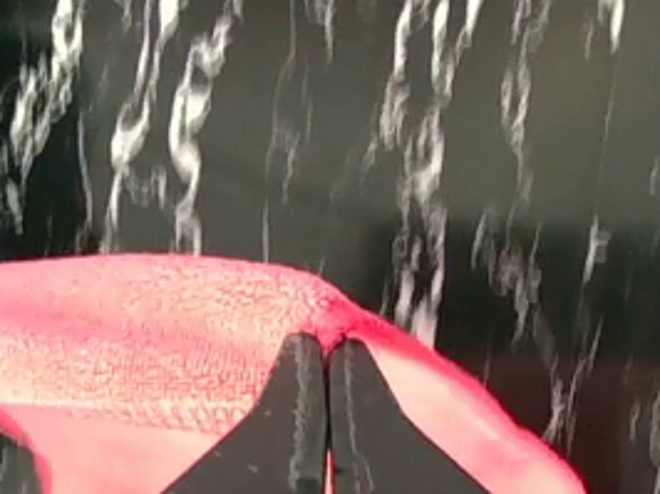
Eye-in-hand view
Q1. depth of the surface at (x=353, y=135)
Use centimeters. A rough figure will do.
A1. roughly 45 cm

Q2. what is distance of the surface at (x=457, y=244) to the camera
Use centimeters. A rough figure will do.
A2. roughly 41 cm

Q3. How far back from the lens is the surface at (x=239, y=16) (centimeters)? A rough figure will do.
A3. roughly 50 cm

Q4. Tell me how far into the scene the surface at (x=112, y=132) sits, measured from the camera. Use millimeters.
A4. roughly 530 mm

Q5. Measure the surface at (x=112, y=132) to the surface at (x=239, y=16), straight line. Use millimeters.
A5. roughly 97 mm

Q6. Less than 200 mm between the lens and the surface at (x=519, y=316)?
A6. no

